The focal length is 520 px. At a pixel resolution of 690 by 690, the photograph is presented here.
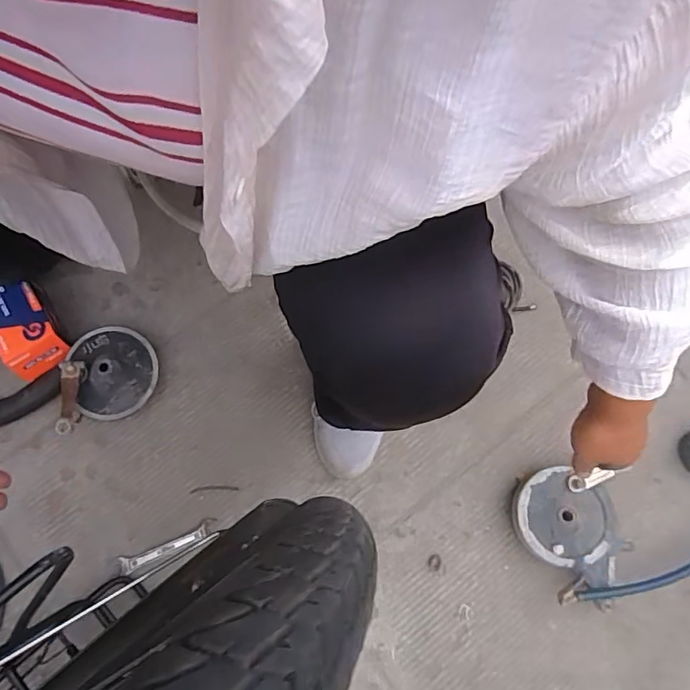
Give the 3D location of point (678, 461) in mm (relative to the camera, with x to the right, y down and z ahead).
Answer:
(456, 165, 772)

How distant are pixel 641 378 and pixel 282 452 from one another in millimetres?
440

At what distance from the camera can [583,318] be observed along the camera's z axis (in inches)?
16.20

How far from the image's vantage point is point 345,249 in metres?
0.275

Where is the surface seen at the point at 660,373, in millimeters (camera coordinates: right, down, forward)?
(230, 23, 415)

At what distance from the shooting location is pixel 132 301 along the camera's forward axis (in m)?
0.765

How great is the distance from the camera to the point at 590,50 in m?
0.209

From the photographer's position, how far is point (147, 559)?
25.52 inches

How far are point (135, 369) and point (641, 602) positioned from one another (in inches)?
29.05

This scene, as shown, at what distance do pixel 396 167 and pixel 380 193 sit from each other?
1.4 centimetres

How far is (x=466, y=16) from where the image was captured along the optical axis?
0.188 meters

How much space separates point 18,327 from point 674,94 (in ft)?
2.354

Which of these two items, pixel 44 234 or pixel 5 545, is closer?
pixel 44 234

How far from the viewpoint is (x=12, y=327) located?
0.665 meters

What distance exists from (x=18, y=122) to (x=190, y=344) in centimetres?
49.3

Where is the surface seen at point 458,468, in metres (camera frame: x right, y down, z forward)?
(0.154, 0.174, 0.740)

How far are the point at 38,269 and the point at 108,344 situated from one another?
0.584 feet

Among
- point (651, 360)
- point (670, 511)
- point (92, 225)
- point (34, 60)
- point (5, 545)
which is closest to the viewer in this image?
point (34, 60)

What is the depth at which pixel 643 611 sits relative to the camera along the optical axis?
0.713 meters

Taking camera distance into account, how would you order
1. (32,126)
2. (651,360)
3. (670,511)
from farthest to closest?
(670,511) > (651,360) > (32,126)

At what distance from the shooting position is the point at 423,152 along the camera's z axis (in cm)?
22.2

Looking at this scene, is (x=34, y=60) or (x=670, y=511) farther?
(x=670, y=511)

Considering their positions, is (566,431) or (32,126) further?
(566,431)
